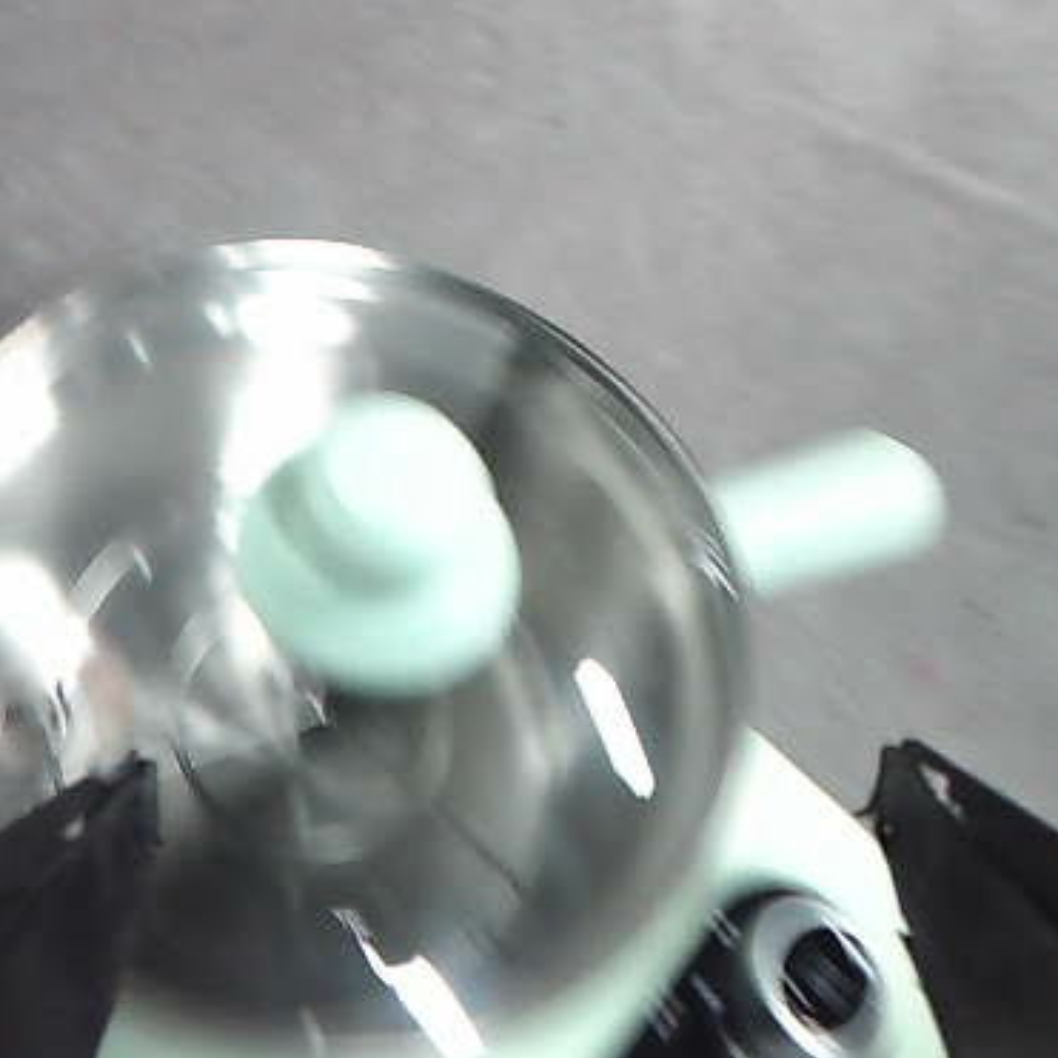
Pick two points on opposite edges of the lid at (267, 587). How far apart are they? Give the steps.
Real size ≈ 16.3 cm
Edge pixels: (0, 342), (637, 927)
Apparent size = √((637 − 0)² + (927 − 342)²) = 865 px
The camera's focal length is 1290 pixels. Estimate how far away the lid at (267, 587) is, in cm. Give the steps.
Distance from the camera = focal length × real size ÷ apparent size = 1290 × 16.3 ÷ 865 = 24.3 cm
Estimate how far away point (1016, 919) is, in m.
0.09
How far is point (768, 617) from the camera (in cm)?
44.0
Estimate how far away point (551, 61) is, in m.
0.56
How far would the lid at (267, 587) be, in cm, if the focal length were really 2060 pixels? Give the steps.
Distance from the camera = focal length × real size ÷ apparent size = 2060 × 16.3 ÷ 865 = 38.8 cm
